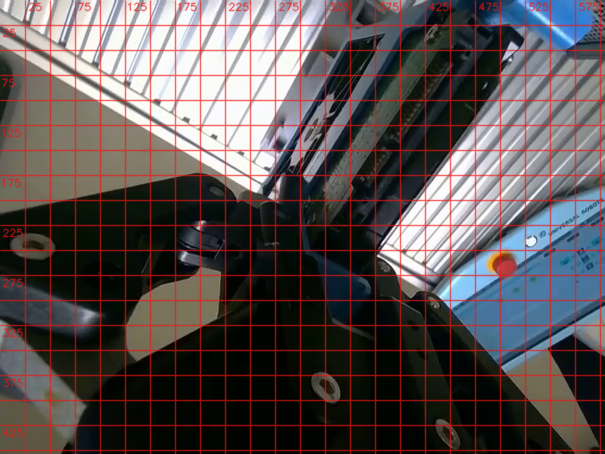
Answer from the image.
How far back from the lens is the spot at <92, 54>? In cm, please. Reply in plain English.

By my estimate, the spot at <92, 54> is 44.7cm from the camera.

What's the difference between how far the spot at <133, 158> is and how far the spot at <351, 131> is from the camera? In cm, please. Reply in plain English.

The distance from the camera to the spot at <133, 158> exceeds that to the spot at <351, 131> by 118.3cm.

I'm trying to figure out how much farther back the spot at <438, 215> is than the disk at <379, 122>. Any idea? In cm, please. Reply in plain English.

From the camera, the spot at <438, 215> is more distant than the disk at <379, 122> by 40.5cm.

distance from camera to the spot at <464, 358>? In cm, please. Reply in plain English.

The camera's distance to the spot at <464, 358> comes out to 10.0cm.

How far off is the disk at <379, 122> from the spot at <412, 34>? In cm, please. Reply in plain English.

The disk at <379, 122> lies at a distance from the spot at <412, 34> of about 3.6cm.

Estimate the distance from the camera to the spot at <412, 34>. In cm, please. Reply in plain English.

The spot at <412, 34> has a depth from the camera of 13.1cm.

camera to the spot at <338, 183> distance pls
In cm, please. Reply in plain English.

Along the camera's viewing axis, the spot at <338, 183> is 13.2cm out.

